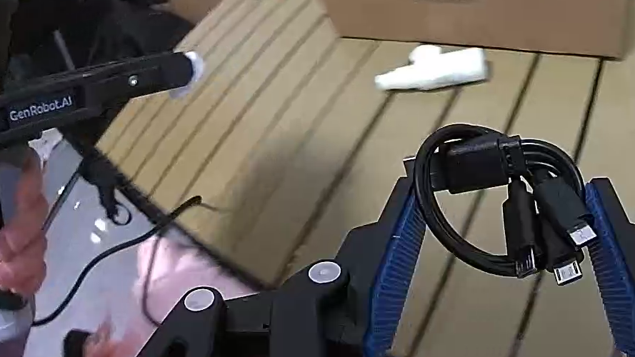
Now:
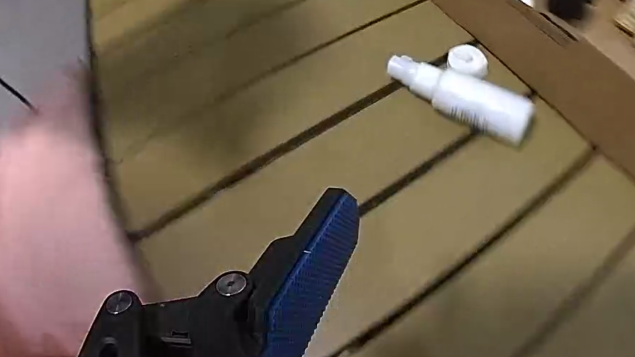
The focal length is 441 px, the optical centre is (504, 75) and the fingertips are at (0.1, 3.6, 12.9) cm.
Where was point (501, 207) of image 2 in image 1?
[497, 120]
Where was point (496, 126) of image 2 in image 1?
[467, 75]
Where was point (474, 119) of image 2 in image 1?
[451, 80]
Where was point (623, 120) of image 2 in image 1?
[545, 25]
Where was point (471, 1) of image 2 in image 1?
[406, 19]
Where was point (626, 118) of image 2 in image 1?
[546, 22]
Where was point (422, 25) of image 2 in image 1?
[385, 57]
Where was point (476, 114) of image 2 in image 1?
[451, 76]
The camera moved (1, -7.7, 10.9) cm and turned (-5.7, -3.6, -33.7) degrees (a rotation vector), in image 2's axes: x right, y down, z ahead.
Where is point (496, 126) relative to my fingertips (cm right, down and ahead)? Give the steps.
Same point in image 1: (467, 75)
Lens distortion: small
Without the rotation = (467, 75) rotated by (5.7, 3.6, 33.7) degrees = (512, 21)
Disparity in y = 21 - 126 = -105 px
Pixels from centre = 21 - 75 = -54 px
Depth = (focal length · move down - pixels from centre · move ahead) / disparity = (441 · (-7.7) - (-54) · 10.9) / (-105) = (-3395.7 - (-588.6)) / (-105) = -2807.1 / (-105) = 26.7 cm
Right of the camera = (x - centre x) · depth / focal length = (496 - 504) · 26.7 / 441 = -0.5 cm
Down from the camera = (y - centre y) · depth / focal length = (126 - 75) · 26.7 / 441 = 3.1 cm
From the fingertips = (right, down, depth) - fingertips = (-0.5, 3.1, 26.7) - (0.1, 3.6, 12.9) = (-0.6, -0.5, 13.8) cm
Between the fingers? no
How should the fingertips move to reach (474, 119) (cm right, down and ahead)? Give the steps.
Same point in image 1: (451, 80)
Lens distortion: small
Without the rotation = (451, 80) rotated by (5.7, 3.6, 33.7) degrees = (496, 16)
Disparity in y = 16 - 119 = -103 px
Pixels from centre = 16 - 75 = -59 px
Depth = (focal length · move down - pixels from centre · move ahead) / disparity = (441 · (-7.7) - (-59) · 10.9) / (-103) = (-3395.7 - (-643.1)) / (-103) = -2752.6 / (-103) = 26.7 cm
Right of the camera = (x - centre x) · depth / focal length = (474 - 504) · 26.7 / 441 = -1.8 cm
Down from the camera = (y - centre y) · depth / focal length = (119 - 75) · 26.7 / 441 = 2.7 cm
From the fingertips = (right, down, depth) - fingertips = (-1.8, 2.7, 26.7) - (0.1, 3.6, 12.9) = (-1.9, -0.9, 13.8) cm
Between the fingers? no
